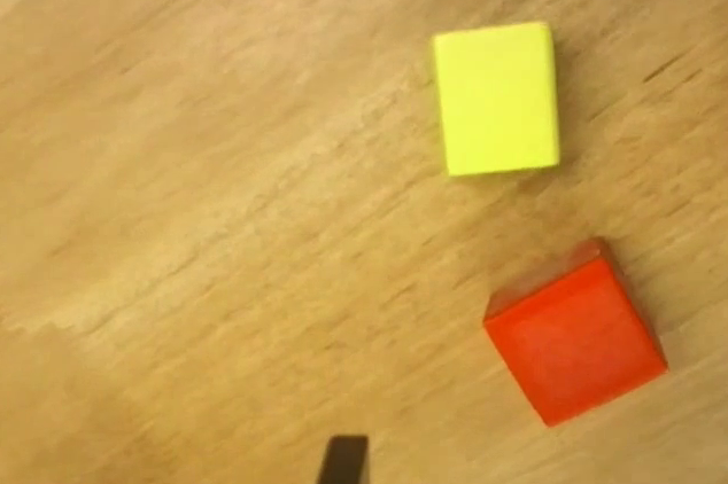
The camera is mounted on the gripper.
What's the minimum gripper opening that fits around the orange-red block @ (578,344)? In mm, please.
37 mm.
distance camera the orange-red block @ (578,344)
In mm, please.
221 mm.
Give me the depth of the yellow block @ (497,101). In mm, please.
204 mm.
